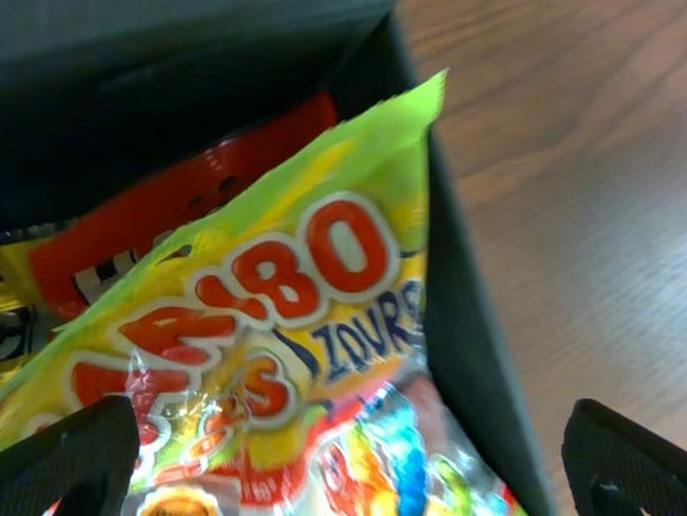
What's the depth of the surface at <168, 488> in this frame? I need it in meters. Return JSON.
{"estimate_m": 0.118}
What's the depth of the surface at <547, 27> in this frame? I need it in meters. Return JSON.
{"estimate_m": 0.237}
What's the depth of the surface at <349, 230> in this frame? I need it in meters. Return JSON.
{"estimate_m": 0.112}
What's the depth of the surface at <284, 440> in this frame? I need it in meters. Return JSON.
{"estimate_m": 0.118}
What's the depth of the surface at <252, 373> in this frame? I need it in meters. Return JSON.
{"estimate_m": 0.114}
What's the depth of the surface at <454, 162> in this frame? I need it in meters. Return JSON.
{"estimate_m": 0.221}
